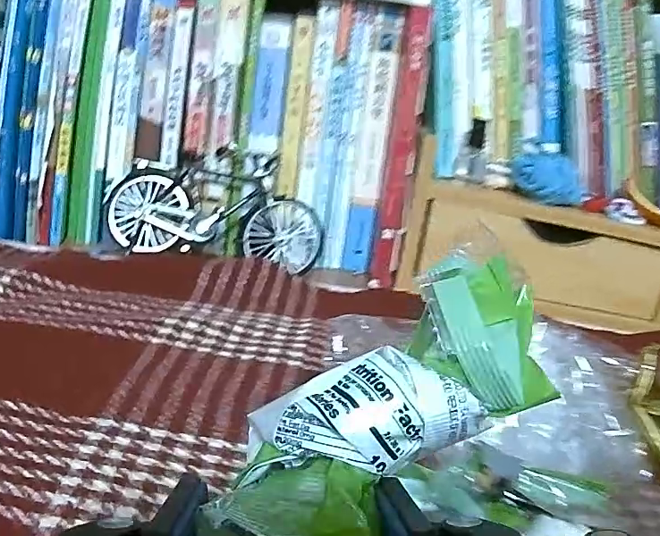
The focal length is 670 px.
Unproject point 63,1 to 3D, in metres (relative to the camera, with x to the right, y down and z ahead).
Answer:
(-0.207, -0.217, 0.473)

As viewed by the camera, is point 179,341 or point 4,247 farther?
point 4,247

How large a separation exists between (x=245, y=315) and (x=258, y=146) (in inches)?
7.76

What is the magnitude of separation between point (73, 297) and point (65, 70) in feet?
0.684

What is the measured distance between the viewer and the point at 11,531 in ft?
0.678

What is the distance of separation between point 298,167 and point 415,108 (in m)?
0.113

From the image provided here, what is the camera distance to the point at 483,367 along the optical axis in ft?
0.533

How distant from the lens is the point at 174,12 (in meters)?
0.511

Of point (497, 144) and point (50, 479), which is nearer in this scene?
point (50, 479)

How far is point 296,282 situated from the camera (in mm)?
496

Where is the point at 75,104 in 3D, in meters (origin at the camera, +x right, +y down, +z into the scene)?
(-0.208, -0.139, 0.515)

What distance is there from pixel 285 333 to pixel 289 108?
0.757 ft

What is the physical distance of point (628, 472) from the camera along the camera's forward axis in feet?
0.852

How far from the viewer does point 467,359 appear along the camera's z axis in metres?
0.162

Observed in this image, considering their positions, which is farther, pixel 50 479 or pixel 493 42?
pixel 493 42

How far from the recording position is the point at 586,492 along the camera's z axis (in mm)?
236

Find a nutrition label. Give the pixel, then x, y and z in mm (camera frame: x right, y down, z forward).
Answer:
(369, 407), at (9, 32, 152)

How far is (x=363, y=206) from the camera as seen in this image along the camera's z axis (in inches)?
21.92
